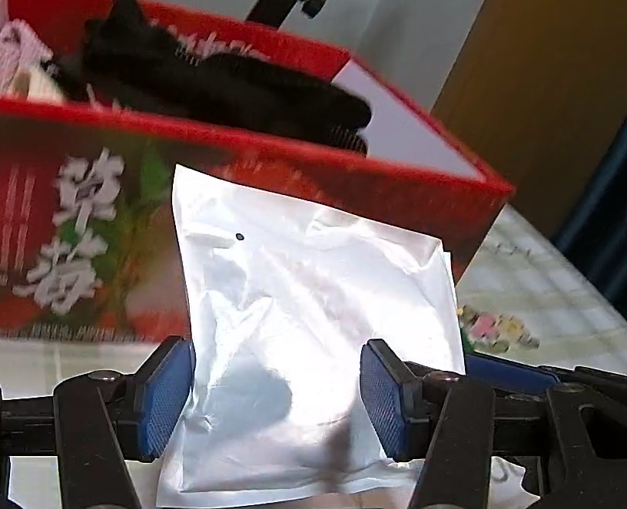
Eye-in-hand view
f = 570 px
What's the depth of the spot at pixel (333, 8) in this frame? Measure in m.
1.279

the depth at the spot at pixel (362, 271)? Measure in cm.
19.7

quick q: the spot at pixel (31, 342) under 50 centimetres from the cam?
yes

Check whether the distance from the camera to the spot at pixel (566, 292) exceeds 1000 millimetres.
no

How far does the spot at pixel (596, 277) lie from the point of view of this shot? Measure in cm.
96.0

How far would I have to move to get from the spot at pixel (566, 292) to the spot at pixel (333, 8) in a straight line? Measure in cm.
97.7

